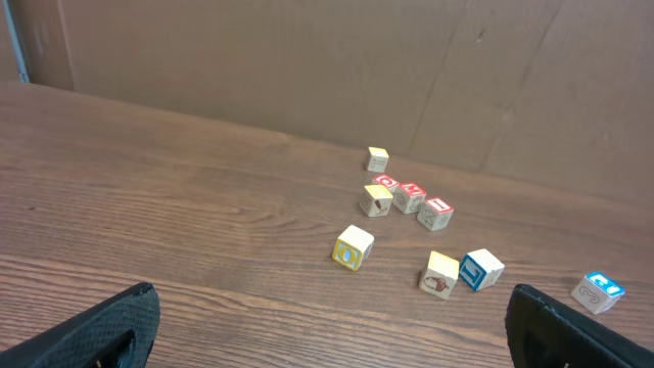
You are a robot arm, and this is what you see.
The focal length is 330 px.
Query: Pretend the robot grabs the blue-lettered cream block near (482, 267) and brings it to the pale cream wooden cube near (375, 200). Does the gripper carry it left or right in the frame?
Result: Left
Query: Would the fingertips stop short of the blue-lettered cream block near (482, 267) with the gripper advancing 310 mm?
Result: No
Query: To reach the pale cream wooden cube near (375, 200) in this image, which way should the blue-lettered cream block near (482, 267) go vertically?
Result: Up
